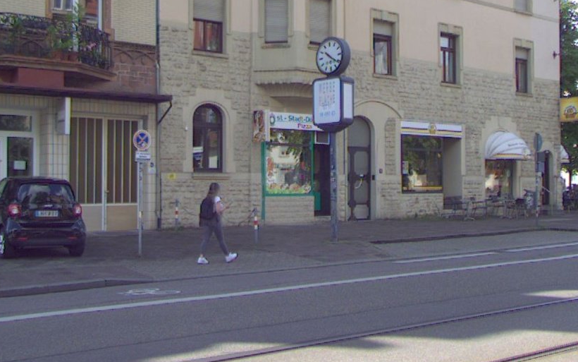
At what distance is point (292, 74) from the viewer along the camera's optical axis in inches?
852

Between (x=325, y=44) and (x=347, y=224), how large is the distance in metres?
5.43

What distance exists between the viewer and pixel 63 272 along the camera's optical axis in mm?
11254

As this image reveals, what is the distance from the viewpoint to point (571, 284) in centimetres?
1044

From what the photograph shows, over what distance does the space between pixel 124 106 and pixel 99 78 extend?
1044 millimetres

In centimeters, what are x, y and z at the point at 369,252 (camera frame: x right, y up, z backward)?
(179, -155, -1611)

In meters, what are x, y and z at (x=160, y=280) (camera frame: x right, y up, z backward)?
(-2.11, -1.56, -11.22)

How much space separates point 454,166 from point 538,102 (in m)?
6.55

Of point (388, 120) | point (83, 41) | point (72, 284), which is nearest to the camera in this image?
point (72, 284)

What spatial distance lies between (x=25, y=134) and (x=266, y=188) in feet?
24.9

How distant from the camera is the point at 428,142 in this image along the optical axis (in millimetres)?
29434

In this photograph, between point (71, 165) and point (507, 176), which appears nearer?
point (71, 165)

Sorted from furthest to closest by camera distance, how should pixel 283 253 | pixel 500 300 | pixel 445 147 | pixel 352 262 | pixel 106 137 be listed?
1. pixel 445 147
2. pixel 106 137
3. pixel 283 253
4. pixel 352 262
5. pixel 500 300

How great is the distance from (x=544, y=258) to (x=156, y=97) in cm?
1093

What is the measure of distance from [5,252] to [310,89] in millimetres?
8985

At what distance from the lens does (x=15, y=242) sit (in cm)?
1281

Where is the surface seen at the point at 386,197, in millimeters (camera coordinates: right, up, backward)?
(3532, -560, -25905)

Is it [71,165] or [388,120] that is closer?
[71,165]

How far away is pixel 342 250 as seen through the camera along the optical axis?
52.6ft

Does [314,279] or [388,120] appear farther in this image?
[388,120]

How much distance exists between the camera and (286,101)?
22734mm

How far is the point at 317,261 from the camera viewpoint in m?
14.6

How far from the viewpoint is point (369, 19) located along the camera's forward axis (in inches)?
1012
